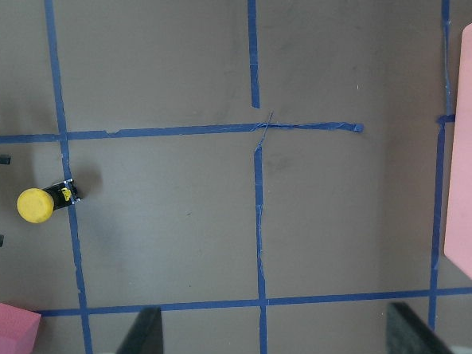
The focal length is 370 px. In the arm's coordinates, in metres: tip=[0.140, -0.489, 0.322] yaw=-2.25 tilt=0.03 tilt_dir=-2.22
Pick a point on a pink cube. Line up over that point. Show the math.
Pink cube: at (12, 325)
Spot straight below the gripper: (248, 198)
Offset right in the image ≈ -0.304 m
Offset up in the image ≈ -0.149 m
Image right, in the arm's axes = (cos(yaw), sin(yaw)) = (cos(-2.25), sin(-2.25)) = (-0.628, -0.778)
Image up, in the arm's axes = (-sin(yaw), cos(yaw)) = (0.778, -0.628)
Move = offset right × image right + offset up × image up = -0.304 × (-0.628, -0.778) + (-0.149) × (0.778, -0.628) = (0.075, 0.330) m
New position = tip + move = (0.140, -0.489) + (0.075, 0.330) = (0.215, -0.159) m
Distance to move = √(0.075² + 0.330²) = 0.338 m
Lined up to begin with (within 0.02 m)? 0.338 ≥ 0.02, so no
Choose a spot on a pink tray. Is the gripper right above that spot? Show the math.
Pink tray: at (471, 228)
Spot straight below the gripper: (248, 198)
Offset right in the image ≈ 0.259 m
Offset up in the image ≈ -0.034 m
Image right, in the arm's axes = (cos(yaw), sin(yaw)) = (cos(-2.25), sin(-2.25)) = (-0.628, -0.778)
Image up, in the arm's axes = (-sin(yaw), cos(yaw)) = (0.778, -0.628)
Move = offset right × image right + offset up × image up = 0.259 × (-0.628, -0.778) + (-0.034) × (0.778, -0.628) = (-0.189, -0.180) m
New position = tip + move = (0.140, -0.489) + (-0.189, -0.180) = (-0.049, -0.669) m
Distance to move = √((-0.189)² + (-0.180)²) = 0.261 m
Lined up (within 0.02 m)? 0.261 ≥ 0.02, so no
